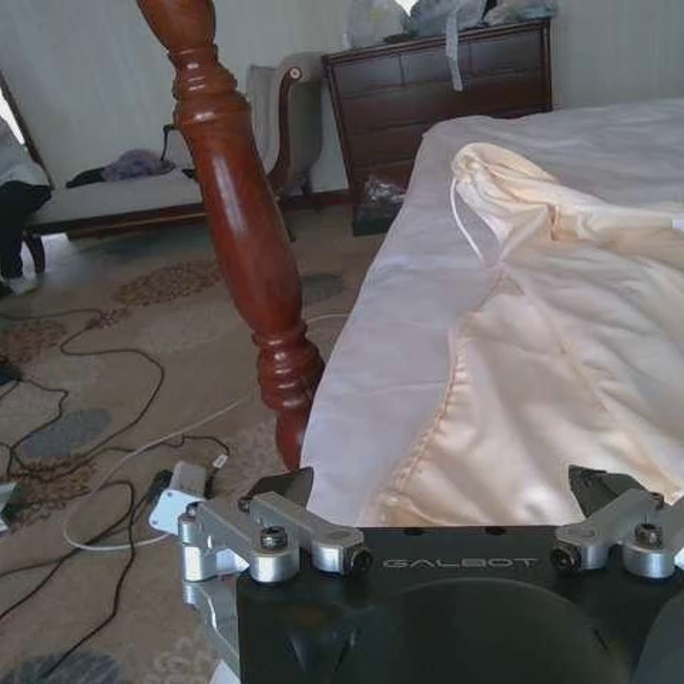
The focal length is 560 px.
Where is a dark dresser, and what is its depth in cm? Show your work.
Location: (392, 91)
Endpoints: (339, 131), (550, 89)
Apparent span = sqrt((550 - 339)**2 + (131 - 89)**2) = 215 px
Physical span ~ 114.3 cm
Depth = focal length * physical span / apparent span = 560 * 114.3 / 215 = 297.7 cm
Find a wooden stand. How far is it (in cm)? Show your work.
Location: (213, 113)
Endpoints: (212, 235), (280, 214)
Apparent span = sqrt((280 - 212)**2 + (235 - 214)**2) = 71 px
Physical span ~ 8.8 cm
Depth = focal length * physical span / apparent span = 560 * 8.8 / 71 = 69.4 cm
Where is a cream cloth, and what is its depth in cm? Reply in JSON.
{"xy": [671, 345], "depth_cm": 39.8}
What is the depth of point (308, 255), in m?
2.85
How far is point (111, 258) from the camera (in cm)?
336.0
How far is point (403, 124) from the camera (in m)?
3.04
